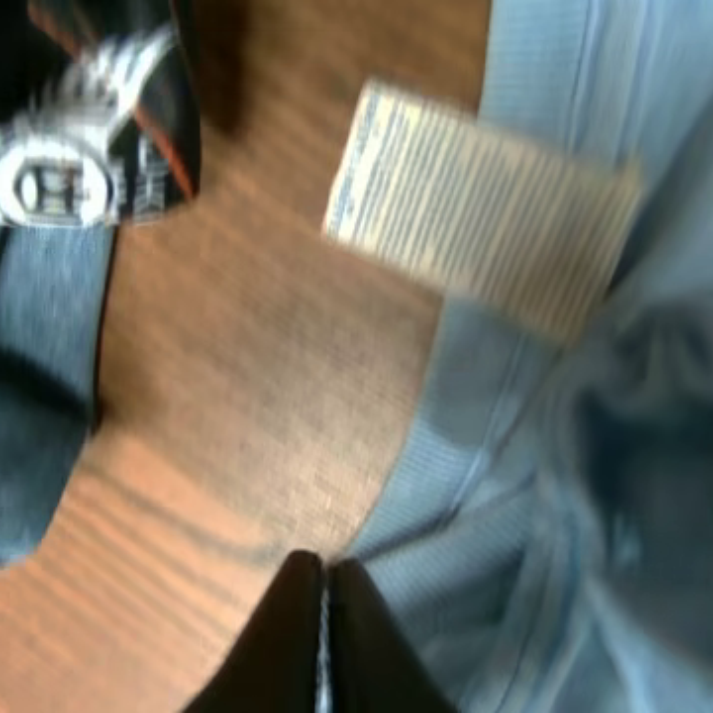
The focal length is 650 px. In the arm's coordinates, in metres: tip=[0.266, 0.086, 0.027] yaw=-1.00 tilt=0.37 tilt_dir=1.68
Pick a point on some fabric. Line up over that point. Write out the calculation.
Fabric: at (658, 535)
Going straight down, the gripper lands at: (385, 478)
Gap right in the image ≈ 0.049 m
Gap up in the image ≈ 0.001 m
Image right, in the arm's axes = (cos(yaw), sin(yaw)) = (cos(-1.00), sin(-1.00)) = (0.540, -0.841)
Image up, in the arm's axes = (-sin(yaw), cos(yaw)) = (0.841, 0.540)
Move = gap right · image right + gap up · image up = 0.049 · (0.540, -0.841) + 0.001 · (0.841, 0.540) = (0.027, -0.041) m
Goal = tip + move = (0.266, 0.086) + (0.027, -0.041) = (0.293, 0.045) m
Length of the move = √(0.027² + (-0.041)²) = 0.049 m
Lined up before moving (within 0.02 m)? 0.049 ≥ 0.02, so no
